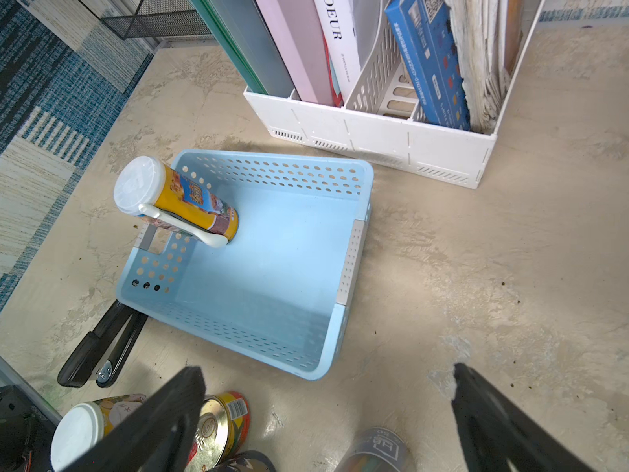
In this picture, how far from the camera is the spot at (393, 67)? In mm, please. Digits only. 397
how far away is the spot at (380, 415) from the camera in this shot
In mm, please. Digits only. 280
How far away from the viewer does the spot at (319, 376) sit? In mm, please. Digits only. 233
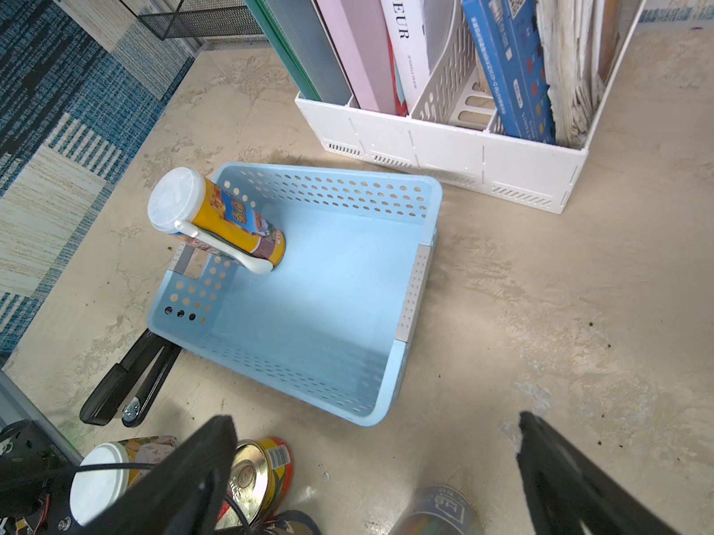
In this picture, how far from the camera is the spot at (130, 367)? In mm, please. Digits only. 393
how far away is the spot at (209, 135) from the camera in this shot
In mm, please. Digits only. 597
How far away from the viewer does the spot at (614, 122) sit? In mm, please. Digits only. 316
